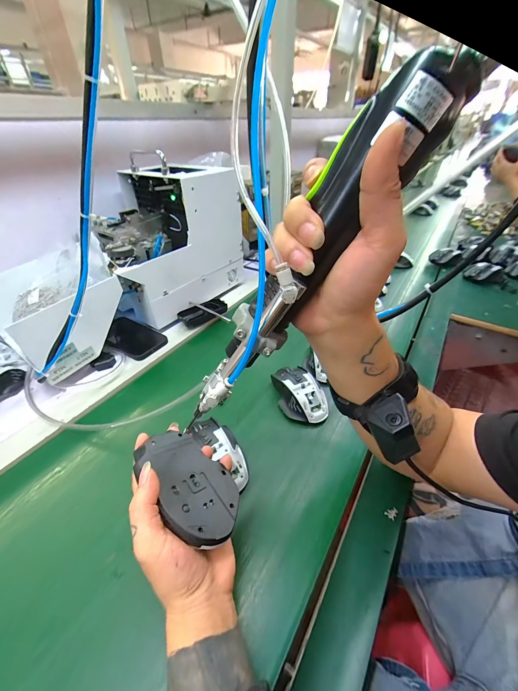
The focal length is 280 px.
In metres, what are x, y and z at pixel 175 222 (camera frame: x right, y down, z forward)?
(-0.187, -0.276, 0.631)

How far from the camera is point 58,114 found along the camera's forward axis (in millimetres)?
491

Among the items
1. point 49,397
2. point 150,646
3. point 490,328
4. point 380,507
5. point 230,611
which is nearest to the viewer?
point 230,611

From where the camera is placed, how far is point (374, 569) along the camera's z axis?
0.945 ft

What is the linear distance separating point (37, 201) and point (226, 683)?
0.75 metres

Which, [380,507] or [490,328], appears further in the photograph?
[490,328]

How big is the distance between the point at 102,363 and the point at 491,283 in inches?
39.17

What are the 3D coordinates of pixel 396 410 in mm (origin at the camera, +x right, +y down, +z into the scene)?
(105, 49, 215)

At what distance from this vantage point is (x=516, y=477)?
0.809ft

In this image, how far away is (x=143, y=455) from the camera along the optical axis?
0.26 m

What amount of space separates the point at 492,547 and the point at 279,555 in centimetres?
30.1

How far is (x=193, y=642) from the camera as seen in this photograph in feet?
0.66

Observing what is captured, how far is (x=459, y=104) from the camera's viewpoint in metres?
0.15

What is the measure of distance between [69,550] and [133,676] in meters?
0.14

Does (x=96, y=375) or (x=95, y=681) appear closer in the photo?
(x=95, y=681)

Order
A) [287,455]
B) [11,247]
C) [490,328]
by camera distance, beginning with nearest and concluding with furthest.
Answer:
1. [287,455]
2. [11,247]
3. [490,328]

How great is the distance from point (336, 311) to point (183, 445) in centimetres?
20.5

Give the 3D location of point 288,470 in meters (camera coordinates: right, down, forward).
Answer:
(0.042, 0.175, 0.395)

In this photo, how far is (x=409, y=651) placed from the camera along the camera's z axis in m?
0.46

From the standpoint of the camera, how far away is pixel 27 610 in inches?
11.03

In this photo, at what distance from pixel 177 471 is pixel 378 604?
0.23m

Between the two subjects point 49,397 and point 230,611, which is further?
point 49,397

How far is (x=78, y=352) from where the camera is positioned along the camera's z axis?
19.09 inches
